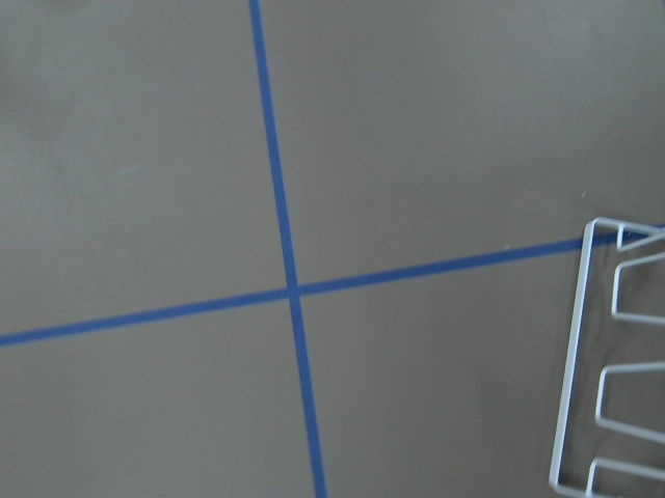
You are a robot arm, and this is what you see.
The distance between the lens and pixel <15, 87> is 19.4 in.
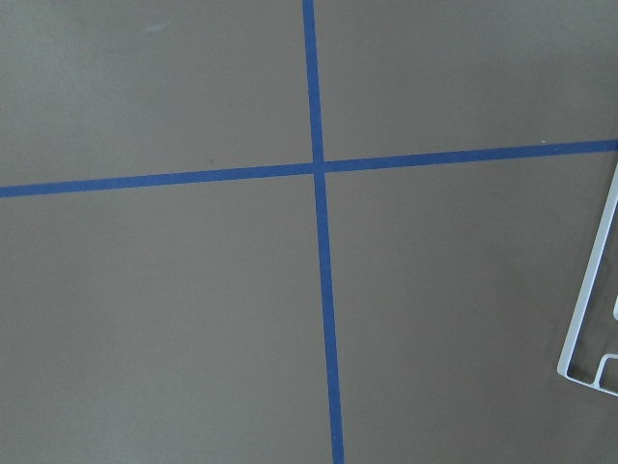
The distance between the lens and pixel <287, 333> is 15.9 in.
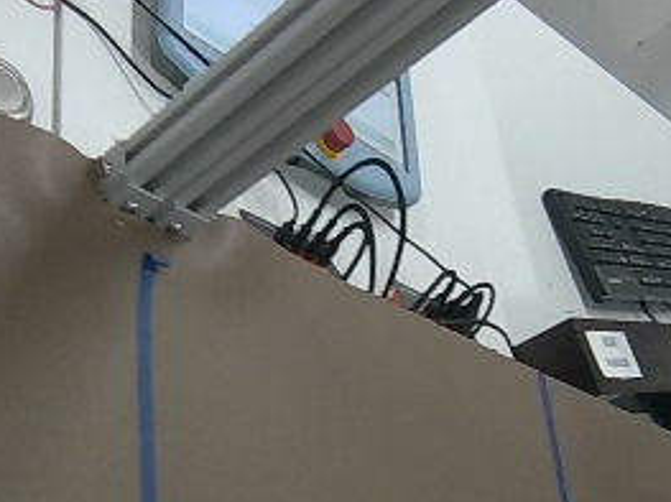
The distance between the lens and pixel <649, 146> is 66.6 in.
